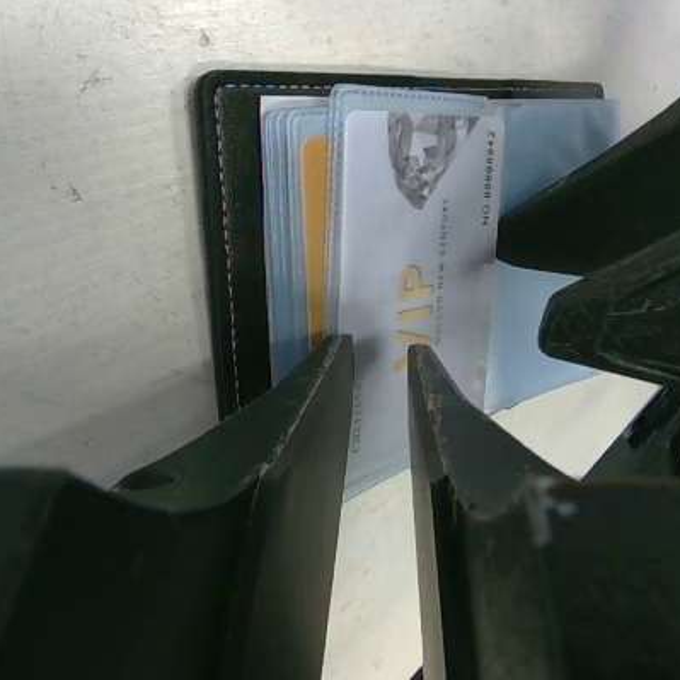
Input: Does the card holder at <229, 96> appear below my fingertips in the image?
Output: no
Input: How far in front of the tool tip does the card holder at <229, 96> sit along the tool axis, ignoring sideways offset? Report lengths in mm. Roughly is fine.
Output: 29
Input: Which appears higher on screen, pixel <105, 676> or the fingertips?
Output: the fingertips
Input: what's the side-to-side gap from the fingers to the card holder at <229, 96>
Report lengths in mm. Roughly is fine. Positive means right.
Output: -29
